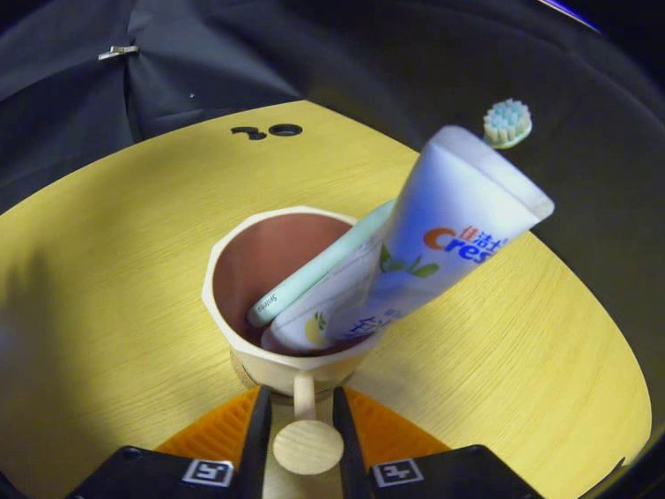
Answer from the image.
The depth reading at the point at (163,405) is 13.8 cm.
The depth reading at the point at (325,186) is 31.8 cm.
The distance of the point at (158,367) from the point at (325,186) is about 26.5 cm.
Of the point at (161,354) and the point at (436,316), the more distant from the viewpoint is the point at (436,316).
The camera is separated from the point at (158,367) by 15.7 cm.
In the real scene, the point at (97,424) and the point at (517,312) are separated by 36.7 cm, point to point.
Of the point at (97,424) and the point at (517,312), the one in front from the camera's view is the point at (97,424).
